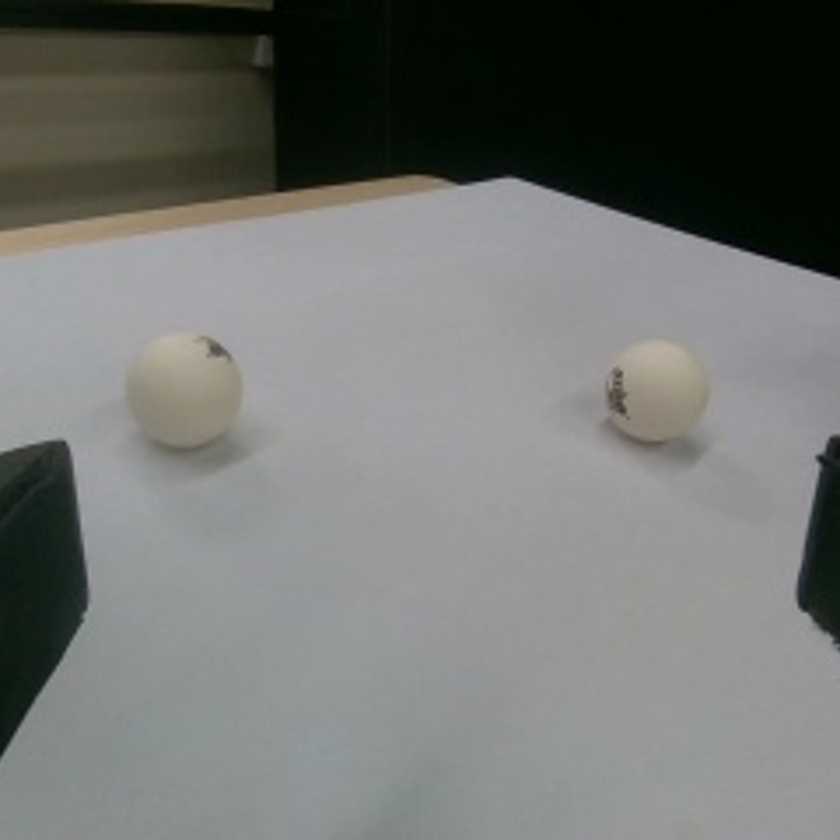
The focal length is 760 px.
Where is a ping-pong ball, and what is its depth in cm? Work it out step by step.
Location: (180, 376)
Endpoints: (127, 390), (239, 390)
Span in pixels = 239 - 127 = 112 px
Actual span ~ 3.7 cm
Distance = focal length * actual span / span in pixels = 760 * 3.7 / 112 = 25.1 cm
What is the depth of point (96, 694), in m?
0.179
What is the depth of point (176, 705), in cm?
17.9
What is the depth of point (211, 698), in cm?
18.2
